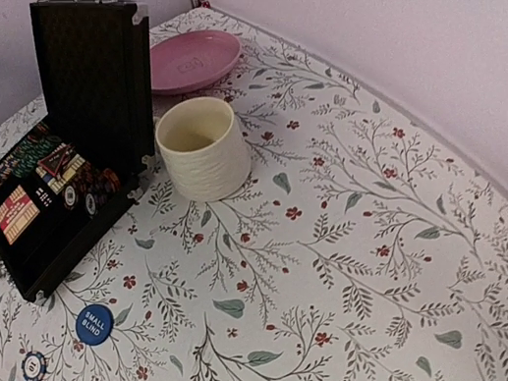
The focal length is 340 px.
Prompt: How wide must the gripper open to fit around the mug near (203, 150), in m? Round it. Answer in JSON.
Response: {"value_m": 0.09}

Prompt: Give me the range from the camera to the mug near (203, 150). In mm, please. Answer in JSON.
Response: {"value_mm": 325}

